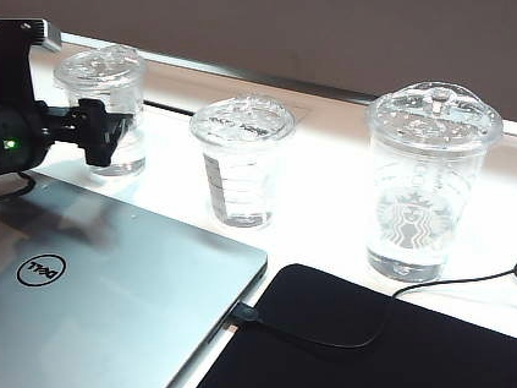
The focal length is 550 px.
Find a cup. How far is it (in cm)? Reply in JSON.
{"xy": [433, 130], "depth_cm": 39.7}
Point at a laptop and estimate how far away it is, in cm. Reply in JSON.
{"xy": [55, 304], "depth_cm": 44.2}
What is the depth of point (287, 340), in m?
0.42
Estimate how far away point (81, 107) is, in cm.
49.3
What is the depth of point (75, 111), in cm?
48.8
